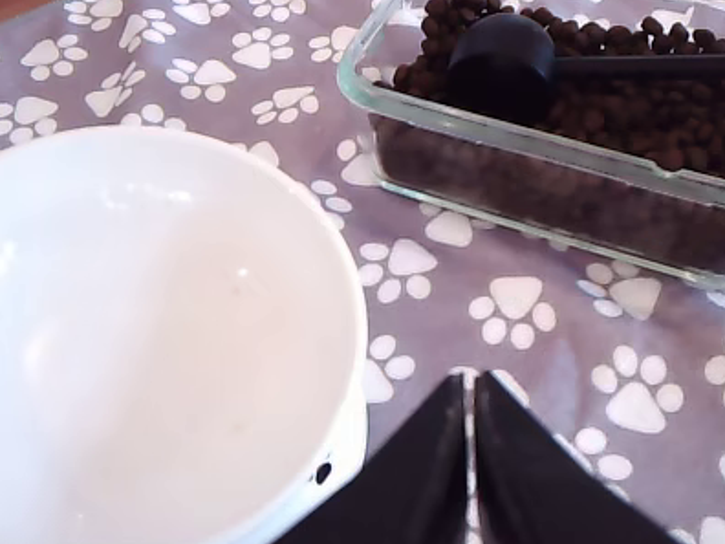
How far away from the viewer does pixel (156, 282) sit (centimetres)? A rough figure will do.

26

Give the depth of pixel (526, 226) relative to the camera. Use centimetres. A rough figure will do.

33

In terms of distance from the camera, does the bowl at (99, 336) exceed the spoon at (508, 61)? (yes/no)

No.

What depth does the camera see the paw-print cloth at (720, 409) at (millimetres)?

282

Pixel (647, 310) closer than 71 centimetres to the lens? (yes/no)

Yes.

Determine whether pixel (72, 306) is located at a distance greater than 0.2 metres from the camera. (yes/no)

Yes.

